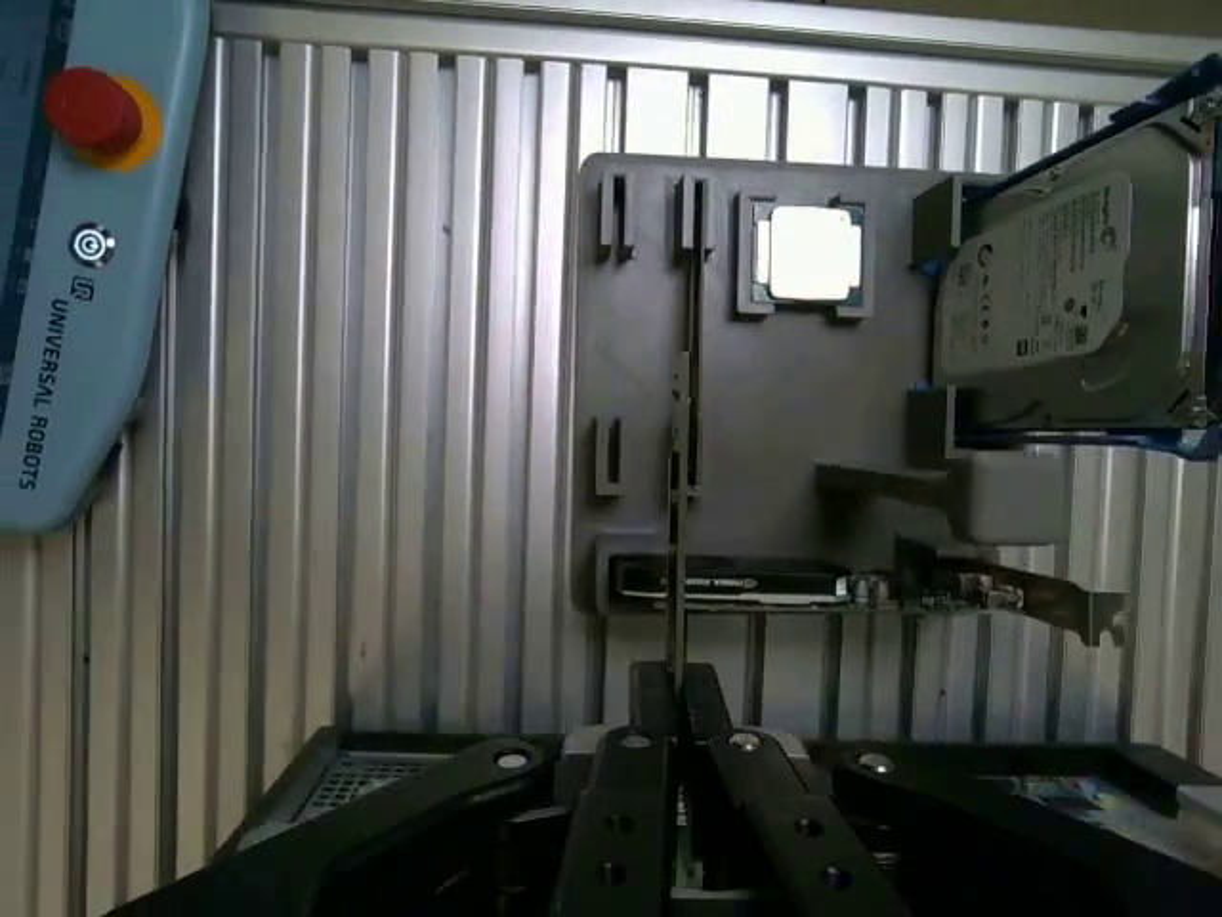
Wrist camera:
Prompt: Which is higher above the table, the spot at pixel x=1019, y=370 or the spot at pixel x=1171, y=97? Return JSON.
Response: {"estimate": "spot at pixel x=1171, y=97"}

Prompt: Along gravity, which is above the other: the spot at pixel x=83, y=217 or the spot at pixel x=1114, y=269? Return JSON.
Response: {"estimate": "spot at pixel x=1114, y=269"}

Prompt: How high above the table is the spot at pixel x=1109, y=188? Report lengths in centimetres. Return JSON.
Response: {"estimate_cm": 12.5}

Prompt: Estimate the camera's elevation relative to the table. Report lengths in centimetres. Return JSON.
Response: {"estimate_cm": 36.0}

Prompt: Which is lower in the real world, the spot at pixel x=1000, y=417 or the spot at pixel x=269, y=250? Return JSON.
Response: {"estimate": "spot at pixel x=269, y=250"}

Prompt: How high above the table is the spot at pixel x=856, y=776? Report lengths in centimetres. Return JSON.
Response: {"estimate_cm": 26.6}

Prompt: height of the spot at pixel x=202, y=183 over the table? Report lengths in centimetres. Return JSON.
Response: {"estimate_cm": 0.0}

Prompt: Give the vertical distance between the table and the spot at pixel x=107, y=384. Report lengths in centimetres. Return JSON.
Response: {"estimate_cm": 3.9}

